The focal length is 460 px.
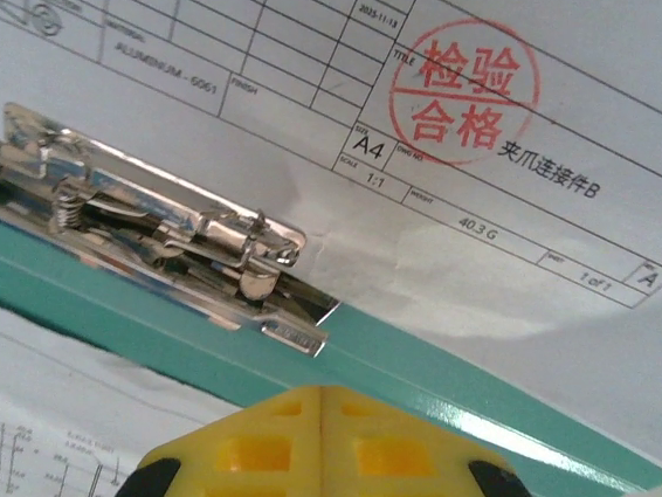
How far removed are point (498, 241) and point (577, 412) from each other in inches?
2.26

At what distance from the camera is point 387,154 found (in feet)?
0.30

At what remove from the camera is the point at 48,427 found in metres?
0.16

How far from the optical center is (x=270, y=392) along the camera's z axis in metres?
0.14

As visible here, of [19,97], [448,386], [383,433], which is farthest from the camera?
[448,386]

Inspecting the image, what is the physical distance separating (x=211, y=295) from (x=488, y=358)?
0.237 ft

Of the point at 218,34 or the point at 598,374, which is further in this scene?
the point at 598,374

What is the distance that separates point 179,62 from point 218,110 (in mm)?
12

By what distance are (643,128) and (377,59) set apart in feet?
0.16

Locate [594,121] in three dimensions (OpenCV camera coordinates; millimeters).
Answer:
(48, -23, 84)

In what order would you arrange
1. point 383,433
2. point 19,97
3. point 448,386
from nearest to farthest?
point 383,433 < point 19,97 < point 448,386

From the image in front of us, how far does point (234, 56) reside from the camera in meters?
0.09

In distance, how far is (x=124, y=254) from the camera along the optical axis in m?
0.11

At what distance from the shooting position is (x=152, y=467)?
61 mm

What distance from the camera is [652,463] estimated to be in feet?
0.42

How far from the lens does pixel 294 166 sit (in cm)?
9.7

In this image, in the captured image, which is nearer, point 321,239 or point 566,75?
point 566,75

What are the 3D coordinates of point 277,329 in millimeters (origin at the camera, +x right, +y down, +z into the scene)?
(-14, 21, 119)

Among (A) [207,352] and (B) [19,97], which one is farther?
(A) [207,352]

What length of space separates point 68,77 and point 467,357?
0.368 ft

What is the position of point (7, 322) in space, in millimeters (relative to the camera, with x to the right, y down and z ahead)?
(-99, 23, 136)

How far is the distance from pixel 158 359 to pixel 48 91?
0.08 m

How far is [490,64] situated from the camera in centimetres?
8.2
